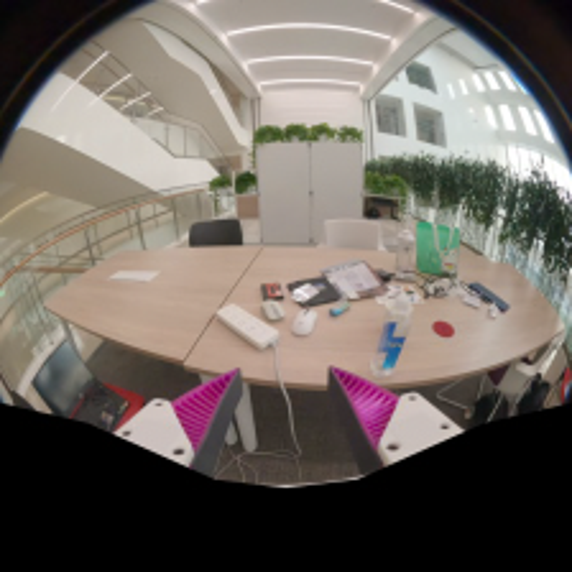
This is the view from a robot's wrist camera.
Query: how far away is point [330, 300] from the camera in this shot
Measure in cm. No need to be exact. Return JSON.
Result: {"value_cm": 81}
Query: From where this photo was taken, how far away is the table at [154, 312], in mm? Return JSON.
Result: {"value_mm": 753}
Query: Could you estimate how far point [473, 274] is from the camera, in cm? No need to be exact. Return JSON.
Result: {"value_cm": 100}
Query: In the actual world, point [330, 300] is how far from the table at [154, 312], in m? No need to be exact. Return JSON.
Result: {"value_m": 0.68}
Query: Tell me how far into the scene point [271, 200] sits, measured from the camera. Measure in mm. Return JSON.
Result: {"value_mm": 3115}
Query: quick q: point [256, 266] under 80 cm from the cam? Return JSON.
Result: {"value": false}
